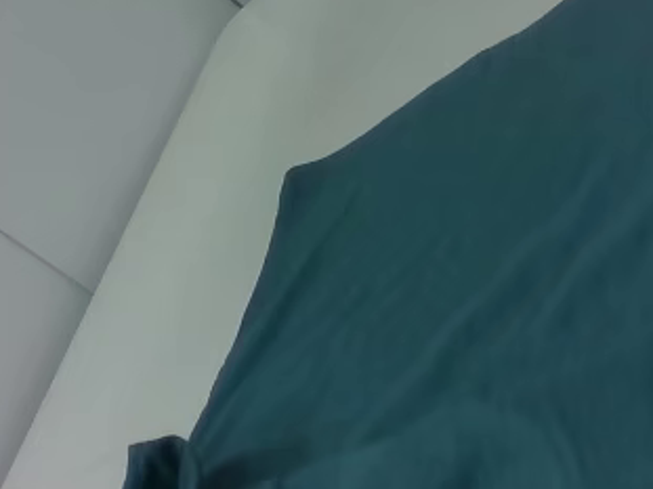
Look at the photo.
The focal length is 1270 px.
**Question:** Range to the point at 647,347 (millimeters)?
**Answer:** about 456 millimeters

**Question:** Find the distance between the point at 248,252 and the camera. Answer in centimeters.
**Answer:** about 84.7 centimeters

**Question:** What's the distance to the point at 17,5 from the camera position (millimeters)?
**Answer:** about 1136 millimeters

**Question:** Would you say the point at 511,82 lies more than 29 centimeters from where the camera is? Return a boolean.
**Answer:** true

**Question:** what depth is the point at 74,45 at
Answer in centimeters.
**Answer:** about 116.2 centimeters

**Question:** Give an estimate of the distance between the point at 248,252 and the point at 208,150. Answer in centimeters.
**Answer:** about 24.5 centimeters

